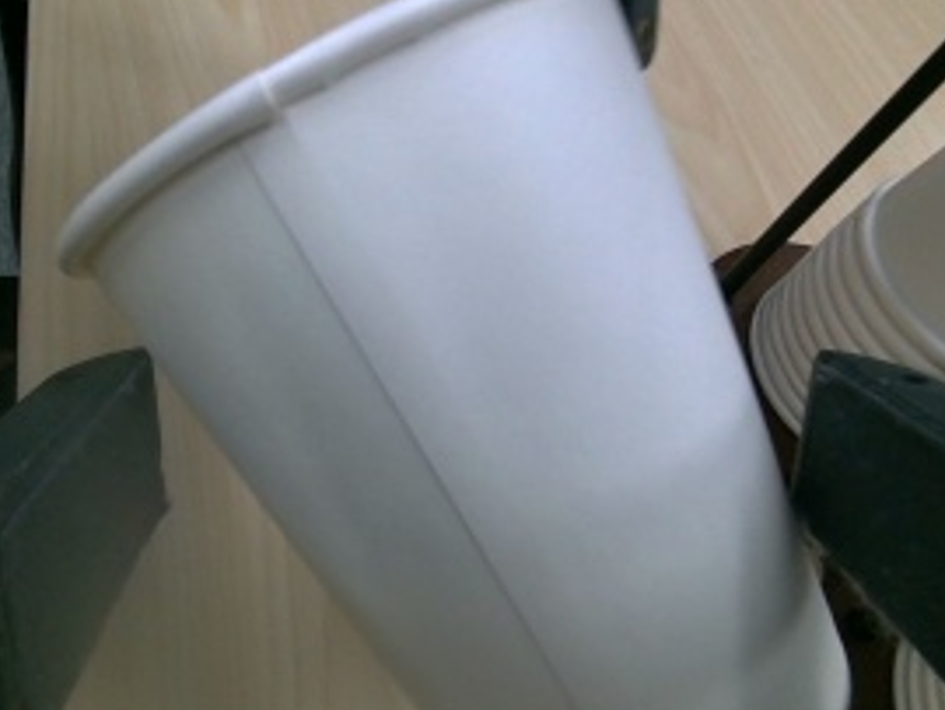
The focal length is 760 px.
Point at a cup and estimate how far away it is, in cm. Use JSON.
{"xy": [390, 250], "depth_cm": 6.8}
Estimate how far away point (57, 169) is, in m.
0.235
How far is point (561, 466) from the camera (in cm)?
7.6
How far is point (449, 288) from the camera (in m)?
0.070
